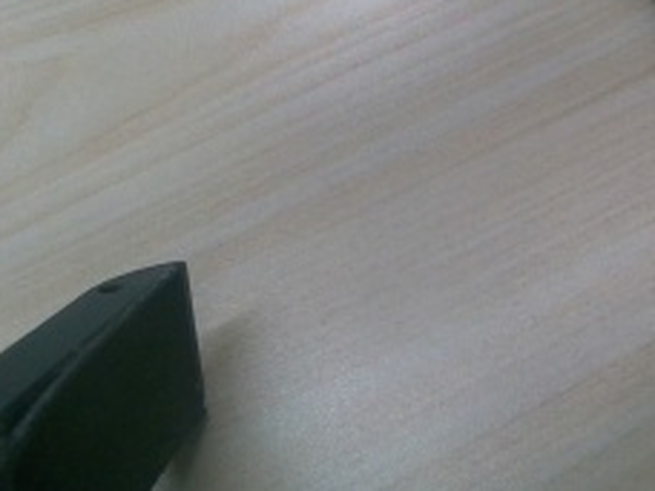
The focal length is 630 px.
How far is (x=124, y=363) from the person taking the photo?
0.076 meters

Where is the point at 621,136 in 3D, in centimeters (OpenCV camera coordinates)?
(5.7, -2.1, 11.4)

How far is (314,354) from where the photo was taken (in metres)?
0.104

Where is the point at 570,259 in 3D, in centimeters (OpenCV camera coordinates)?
(4.3, 0.3, 10.4)

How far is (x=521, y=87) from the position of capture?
0.122m

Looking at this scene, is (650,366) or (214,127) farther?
(214,127)

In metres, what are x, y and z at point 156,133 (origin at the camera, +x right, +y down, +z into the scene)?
(-0.032, -0.022, 0.129)

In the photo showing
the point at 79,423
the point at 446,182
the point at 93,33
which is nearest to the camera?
the point at 79,423

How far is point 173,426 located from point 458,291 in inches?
1.92

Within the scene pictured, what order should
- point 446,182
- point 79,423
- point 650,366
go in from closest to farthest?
1. point 79,423
2. point 650,366
3. point 446,182

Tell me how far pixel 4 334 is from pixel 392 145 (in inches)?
2.92

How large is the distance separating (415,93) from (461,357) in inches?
2.18

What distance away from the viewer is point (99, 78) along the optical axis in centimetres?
13.8

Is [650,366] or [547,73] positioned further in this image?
[547,73]

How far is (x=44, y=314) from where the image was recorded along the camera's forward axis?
4.52 inches

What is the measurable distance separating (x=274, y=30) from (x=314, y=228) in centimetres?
5.0

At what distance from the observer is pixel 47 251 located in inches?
4.75

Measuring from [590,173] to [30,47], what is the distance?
0.119 metres

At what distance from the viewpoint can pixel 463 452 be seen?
0.093m

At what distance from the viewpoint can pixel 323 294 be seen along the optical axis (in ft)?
0.356

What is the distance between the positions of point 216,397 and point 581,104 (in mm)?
87

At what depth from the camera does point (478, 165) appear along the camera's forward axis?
11.5cm

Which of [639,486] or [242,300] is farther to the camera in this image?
[242,300]
